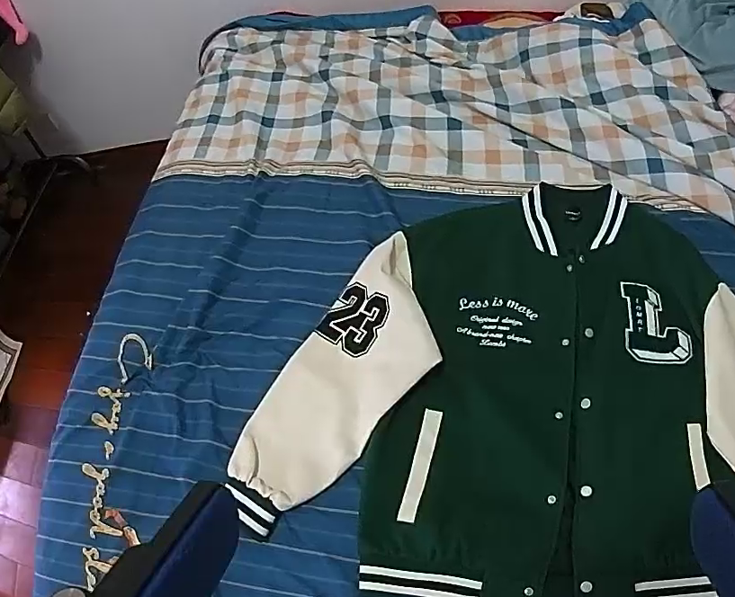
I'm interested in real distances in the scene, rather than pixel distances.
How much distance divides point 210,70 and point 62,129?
90.9cm

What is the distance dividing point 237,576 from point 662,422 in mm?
610

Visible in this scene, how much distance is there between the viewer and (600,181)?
0.867 metres

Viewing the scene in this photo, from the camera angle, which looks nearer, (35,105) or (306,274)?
(306,274)

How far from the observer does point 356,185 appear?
3.171 feet

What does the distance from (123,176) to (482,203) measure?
138.6 cm

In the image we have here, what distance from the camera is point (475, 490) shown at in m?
0.656

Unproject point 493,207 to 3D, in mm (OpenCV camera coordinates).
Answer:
(206, -152, 882)

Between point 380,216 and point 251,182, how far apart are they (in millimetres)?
270

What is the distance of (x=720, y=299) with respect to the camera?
70.0 cm

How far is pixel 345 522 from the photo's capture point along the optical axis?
0.676 metres

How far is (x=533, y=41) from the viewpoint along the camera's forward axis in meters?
1.021

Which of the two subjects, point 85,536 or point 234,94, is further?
point 234,94

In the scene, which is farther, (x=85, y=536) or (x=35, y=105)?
(x=35, y=105)

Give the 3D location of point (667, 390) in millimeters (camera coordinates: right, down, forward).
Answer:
(410, 127, 666)

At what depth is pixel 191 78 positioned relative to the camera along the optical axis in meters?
1.497

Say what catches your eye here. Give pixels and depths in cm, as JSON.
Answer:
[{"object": "bed", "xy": [170, 432], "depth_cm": 79.1}, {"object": "jacket", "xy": [539, 396], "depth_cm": 70.5}]

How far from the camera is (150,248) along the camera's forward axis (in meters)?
0.967
